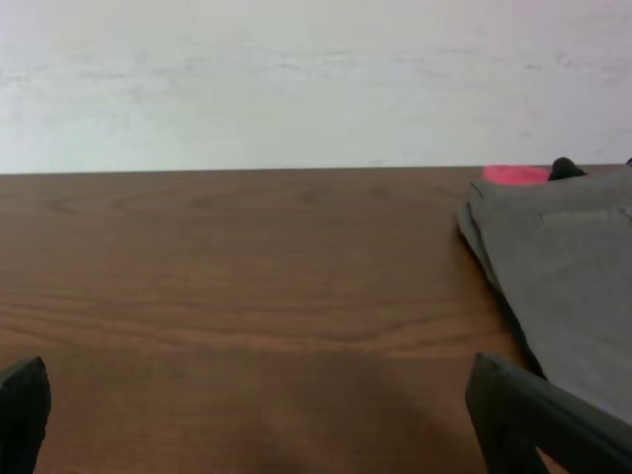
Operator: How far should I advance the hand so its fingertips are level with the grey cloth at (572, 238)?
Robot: 0.25 m
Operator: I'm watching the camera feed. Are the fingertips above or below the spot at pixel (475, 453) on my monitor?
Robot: above
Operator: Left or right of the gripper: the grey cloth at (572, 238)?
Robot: right
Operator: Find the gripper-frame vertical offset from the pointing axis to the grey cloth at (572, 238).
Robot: down by 0.08 m
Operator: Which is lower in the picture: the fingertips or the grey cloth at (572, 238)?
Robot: the fingertips
